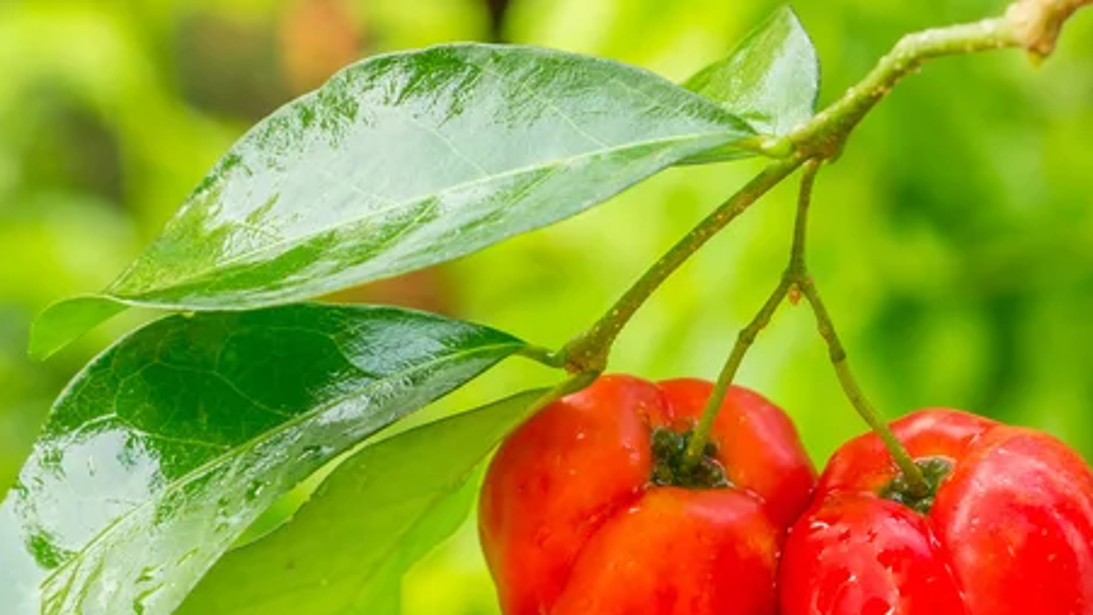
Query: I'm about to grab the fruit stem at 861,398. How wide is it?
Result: 0.1 centimeters.
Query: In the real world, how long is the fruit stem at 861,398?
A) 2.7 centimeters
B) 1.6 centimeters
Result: B)
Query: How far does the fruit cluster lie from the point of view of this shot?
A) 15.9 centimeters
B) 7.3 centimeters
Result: A)
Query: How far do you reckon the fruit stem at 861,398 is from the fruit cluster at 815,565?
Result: 1.2 centimeters.
